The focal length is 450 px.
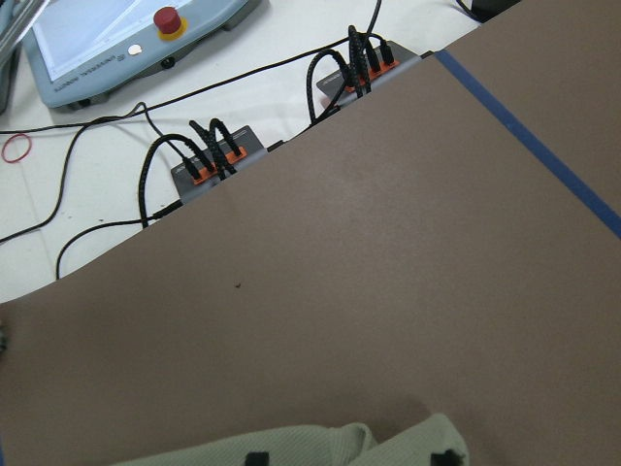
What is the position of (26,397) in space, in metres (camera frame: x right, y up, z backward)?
(-0.187, -0.109, -0.294)

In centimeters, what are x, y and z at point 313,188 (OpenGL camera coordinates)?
(0.2, 3.0, -31.6)

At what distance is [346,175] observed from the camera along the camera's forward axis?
31.6cm

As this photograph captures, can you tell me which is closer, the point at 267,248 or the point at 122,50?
the point at 267,248

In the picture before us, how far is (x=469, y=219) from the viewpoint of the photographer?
0.285m

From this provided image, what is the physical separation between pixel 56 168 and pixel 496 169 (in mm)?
470

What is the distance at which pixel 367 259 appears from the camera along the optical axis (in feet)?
0.942

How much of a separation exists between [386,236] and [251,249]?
9.1 centimetres

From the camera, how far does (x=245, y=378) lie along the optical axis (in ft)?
0.890

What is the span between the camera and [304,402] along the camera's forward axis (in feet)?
0.849

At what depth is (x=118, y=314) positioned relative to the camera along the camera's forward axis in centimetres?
30.5

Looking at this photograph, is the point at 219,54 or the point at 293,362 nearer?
the point at 293,362

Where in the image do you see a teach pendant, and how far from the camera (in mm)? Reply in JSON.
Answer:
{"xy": [126, 39], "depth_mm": 534}

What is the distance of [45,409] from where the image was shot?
0.288 m

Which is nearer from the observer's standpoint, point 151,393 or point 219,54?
point 151,393

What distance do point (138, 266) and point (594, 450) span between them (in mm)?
293

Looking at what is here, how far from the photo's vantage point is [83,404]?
284 mm

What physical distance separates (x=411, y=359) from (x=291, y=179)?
14.8cm
